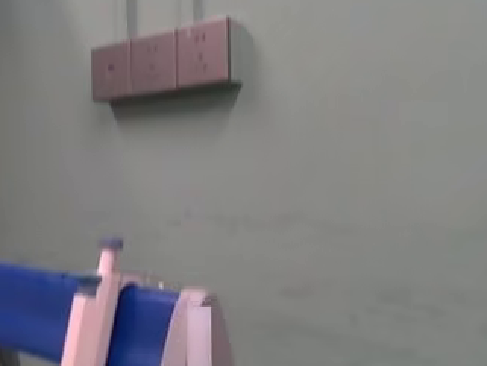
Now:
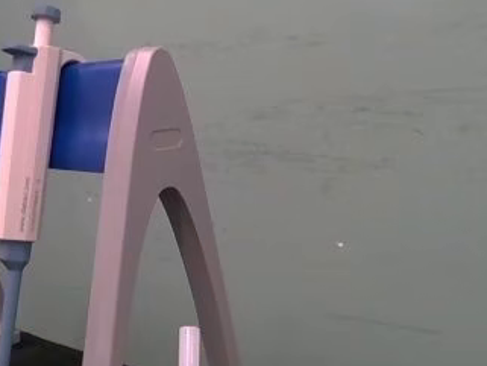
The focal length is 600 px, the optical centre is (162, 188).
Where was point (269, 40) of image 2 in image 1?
[301, 223]
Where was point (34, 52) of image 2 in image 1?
[98, 280]
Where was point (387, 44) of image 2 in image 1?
[411, 242]
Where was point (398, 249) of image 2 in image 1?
out of view
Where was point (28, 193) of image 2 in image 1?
out of view
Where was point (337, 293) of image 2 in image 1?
out of view
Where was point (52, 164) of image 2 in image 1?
out of view
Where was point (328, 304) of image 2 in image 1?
out of view
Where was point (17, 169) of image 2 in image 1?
out of view
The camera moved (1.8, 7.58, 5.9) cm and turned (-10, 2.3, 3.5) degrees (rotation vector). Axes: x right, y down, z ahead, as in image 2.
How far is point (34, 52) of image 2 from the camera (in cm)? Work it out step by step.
Match in image 1: (98, 280)
Lens distortion: small
Without the rotation = (98, 280) rotated by (10, -2.3, -3.5) degrees = (77, 179)
Shift in y = 179 - 52 = 127 px
Pixels from centre = 179 - 188 = -9 px
Depth = (focal length * move down - pixels from centre * move ahead) / shift = (600 * 7.58 - (-9) * 5.9) / 127 = (4548 - (-53.1)) / 127 = 4601.1 / 127 = 36.2 cm
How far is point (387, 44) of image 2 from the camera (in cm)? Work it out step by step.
Match in image 1: (411, 242)
Lens distortion: small
Without the rotation = (411, 242) rotated by (10, -2.3, -3.5) degrees = (383, 123)
Shift in y = 123 - 44 = 79 px
Pixels from centre = 123 - 188 = -65 px
Depth = (focal length * move down - pixels from centre * move ahead) / shift = (600 * 7.58 - (-65) * 5.9) / 79 = (4548 - (-383.5)) / 79 = 4931.5 / 79 = 62.4 cm
